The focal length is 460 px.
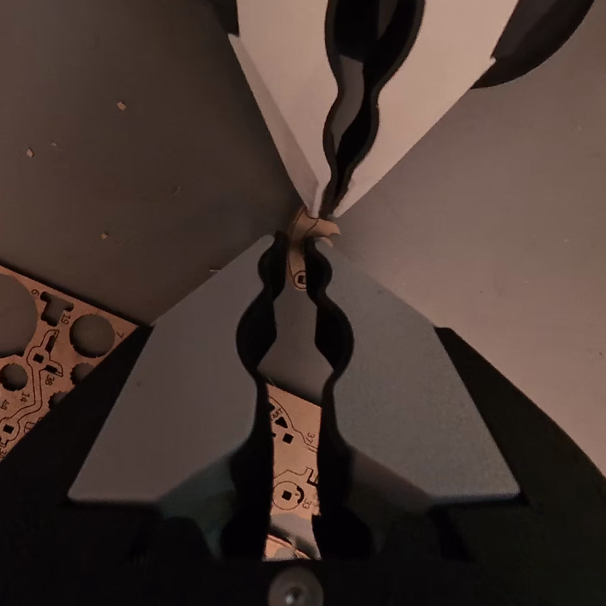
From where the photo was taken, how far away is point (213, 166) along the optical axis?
16.3 cm

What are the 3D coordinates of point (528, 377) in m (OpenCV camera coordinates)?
(0.086, 0.027, 0.178)

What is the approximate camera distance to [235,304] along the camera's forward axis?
10.2 centimetres

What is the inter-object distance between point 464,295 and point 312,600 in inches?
5.45

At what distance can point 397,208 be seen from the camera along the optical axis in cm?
16.7

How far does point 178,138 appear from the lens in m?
0.162

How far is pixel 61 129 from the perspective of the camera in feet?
0.525

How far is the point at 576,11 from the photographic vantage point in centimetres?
14.6

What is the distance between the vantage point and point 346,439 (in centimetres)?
7.3

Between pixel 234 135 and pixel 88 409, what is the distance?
0.115m

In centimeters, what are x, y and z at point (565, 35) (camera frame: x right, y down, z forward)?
(8.8, -9.1, 15.0)

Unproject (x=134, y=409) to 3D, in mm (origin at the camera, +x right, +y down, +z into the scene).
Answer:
(-28, 17, 78)

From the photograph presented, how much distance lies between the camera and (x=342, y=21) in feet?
0.502

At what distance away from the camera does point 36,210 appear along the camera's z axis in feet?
0.539
